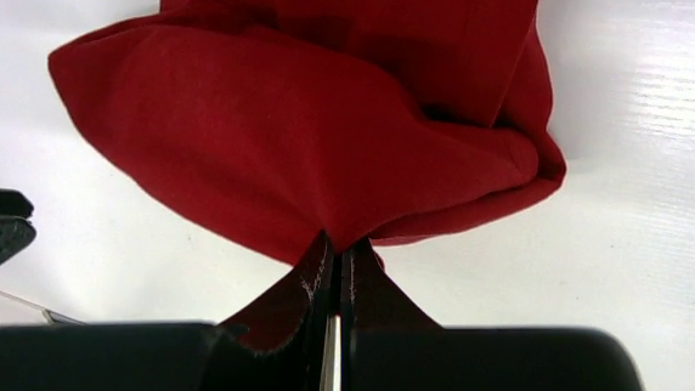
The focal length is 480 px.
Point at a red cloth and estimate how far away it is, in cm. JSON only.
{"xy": [343, 80], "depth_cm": 17.6}
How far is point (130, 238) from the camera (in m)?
0.43
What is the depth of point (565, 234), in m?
0.26
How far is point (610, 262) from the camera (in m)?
0.26
